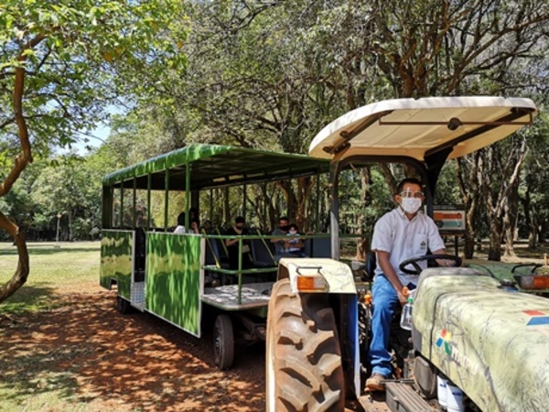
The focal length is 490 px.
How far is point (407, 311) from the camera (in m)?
3.135
